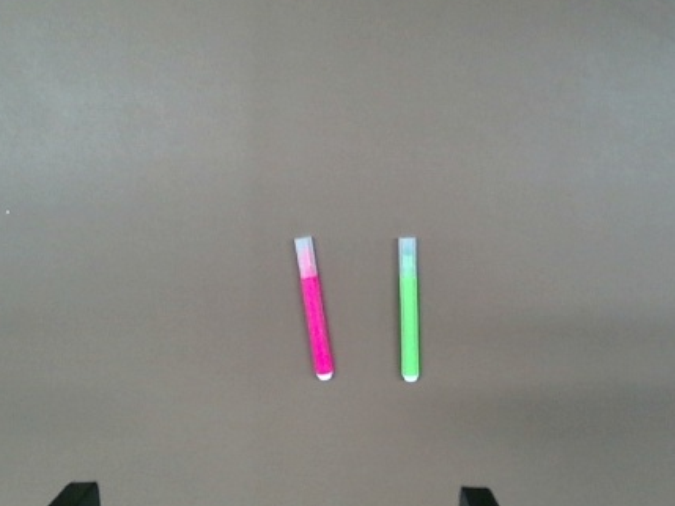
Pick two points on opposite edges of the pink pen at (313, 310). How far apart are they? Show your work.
True size ≈ 13.3 cm
Opposite edges: (302, 237), (325, 380)
Size in pixels = √((325 − 302)² + (380 − 237)²) = 145 px
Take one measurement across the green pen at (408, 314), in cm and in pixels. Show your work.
True size ≈ 13.1 cm
Opposite edges: (407, 237), (410, 380)
Size in pixels = √((410 − 407)² + (380 − 237)²) = 143 px
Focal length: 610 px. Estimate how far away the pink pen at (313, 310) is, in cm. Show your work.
Distance = focal length × true size ÷ size in pixels = 610 × 13.3 ÷ 145 = 56.0 cm
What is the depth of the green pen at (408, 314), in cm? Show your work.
Distance = focal length × true size ÷ size in pixels = 610 × 13.1 ÷ 143 = 55.9 cm
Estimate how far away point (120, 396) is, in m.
0.577
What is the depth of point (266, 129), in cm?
53.9
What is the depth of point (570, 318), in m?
0.557
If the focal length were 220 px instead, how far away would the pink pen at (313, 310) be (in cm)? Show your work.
Distance = focal length × true size ÷ size in pixels = 220 × 13.3 ÷ 145 = 20.2 cm
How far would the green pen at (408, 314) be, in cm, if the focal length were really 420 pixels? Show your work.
Distance = focal length × true size ÷ size in pixels = 420 × 13.1 ÷ 143 = 38.5 cm
